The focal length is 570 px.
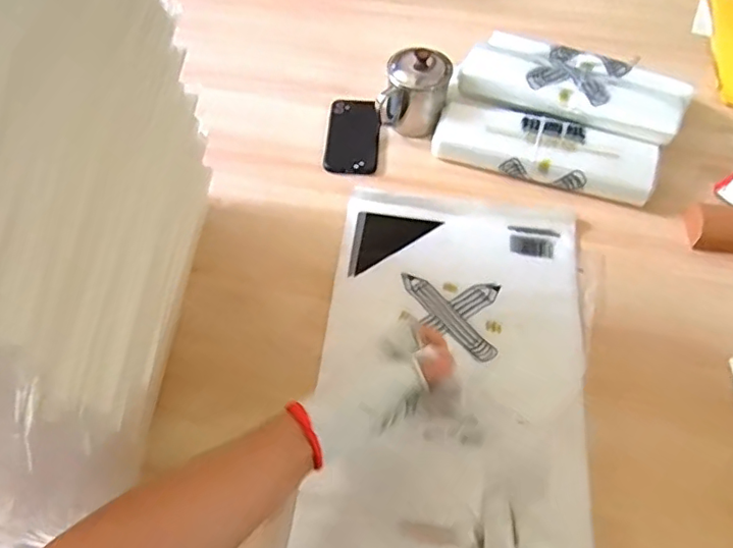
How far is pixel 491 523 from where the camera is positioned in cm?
47.0

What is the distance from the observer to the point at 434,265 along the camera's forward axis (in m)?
0.723

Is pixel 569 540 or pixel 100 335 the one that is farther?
pixel 569 540

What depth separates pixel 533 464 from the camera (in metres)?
0.525

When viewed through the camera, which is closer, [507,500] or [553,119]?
[507,500]

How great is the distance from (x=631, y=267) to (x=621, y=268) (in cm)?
1.3

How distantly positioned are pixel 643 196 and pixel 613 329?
0.190 meters

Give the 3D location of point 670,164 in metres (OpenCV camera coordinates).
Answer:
(0.426, -0.152, 0.836)

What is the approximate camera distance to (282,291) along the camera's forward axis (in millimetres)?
684

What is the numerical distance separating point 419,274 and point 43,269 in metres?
0.477

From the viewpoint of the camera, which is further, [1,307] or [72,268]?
[72,268]

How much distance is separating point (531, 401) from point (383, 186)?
1.151 ft

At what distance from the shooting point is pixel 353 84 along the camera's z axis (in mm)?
907

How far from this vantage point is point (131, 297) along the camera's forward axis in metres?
0.455

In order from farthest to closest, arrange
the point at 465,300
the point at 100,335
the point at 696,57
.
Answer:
the point at 696,57, the point at 465,300, the point at 100,335

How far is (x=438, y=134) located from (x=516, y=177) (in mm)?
123

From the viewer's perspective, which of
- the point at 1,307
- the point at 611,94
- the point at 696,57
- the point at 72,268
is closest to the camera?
the point at 1,307

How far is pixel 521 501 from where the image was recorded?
0.490 meters

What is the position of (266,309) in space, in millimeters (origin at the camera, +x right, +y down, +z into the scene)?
(-119, 42, 667)

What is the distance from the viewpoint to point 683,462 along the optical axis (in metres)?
0.602

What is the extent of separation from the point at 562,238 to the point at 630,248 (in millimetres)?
88

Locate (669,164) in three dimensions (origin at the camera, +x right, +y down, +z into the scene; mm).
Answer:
(425, -152, 836)

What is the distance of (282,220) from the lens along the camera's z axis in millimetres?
741
